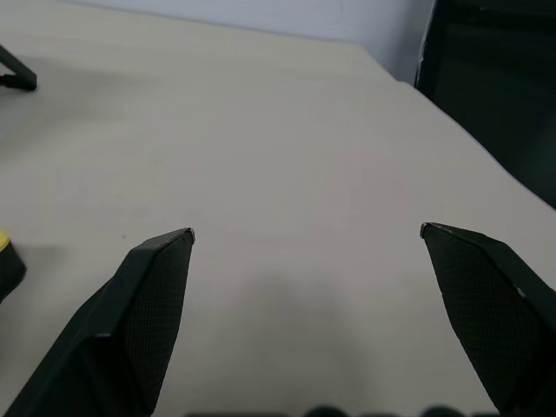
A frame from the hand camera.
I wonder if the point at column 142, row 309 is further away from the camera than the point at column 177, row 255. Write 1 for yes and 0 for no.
0
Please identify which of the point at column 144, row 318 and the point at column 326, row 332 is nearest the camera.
the point at column 144, row 318
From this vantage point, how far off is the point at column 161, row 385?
7.8cm
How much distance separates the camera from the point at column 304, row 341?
12.7cm
